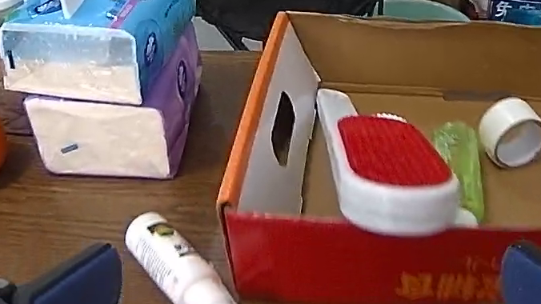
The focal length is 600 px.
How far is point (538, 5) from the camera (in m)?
1.91
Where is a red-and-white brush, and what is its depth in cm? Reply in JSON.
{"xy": [391, 167], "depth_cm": 27.3}
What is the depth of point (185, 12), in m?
0.45
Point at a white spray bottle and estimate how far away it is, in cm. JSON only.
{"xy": [188, 279], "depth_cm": 30.3}
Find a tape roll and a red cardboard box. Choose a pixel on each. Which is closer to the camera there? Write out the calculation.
Tape roll: pixel (511, 133), depth ~ 40.5 cm
Red cardboard box: pixel (475, 271), depth ~ 29.1 cm
Depths: 29.1 < 40.5
Closer: red cardboard box
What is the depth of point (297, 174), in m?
0.40
